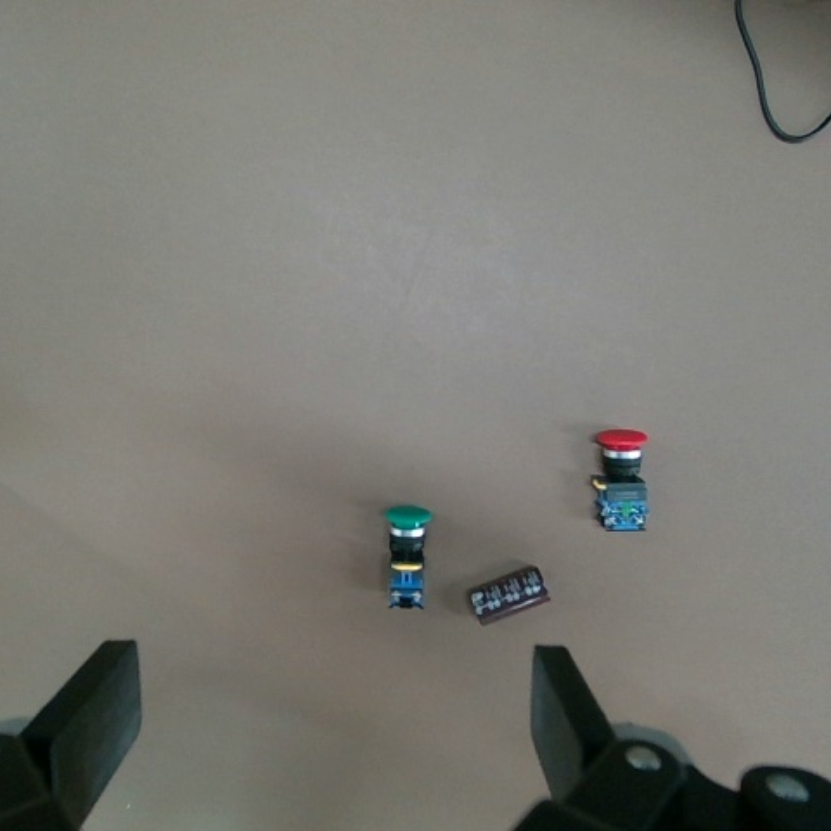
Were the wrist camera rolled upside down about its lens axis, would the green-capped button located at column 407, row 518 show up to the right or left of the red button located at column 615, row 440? right
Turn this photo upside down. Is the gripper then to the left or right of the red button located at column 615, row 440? right
